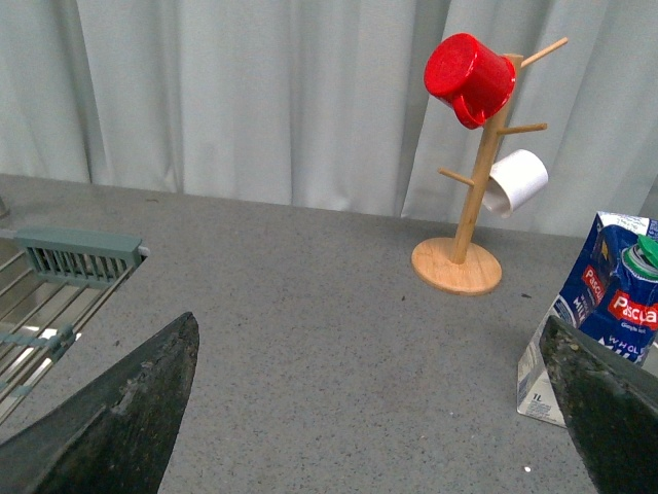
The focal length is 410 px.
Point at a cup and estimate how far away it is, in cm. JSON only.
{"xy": [519, 175], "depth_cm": 51.5}
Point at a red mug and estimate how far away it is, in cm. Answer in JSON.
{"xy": [474, 79], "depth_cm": 40.4}
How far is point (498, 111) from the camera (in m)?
0.44
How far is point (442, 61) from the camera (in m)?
0.42
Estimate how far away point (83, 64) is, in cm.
66.1
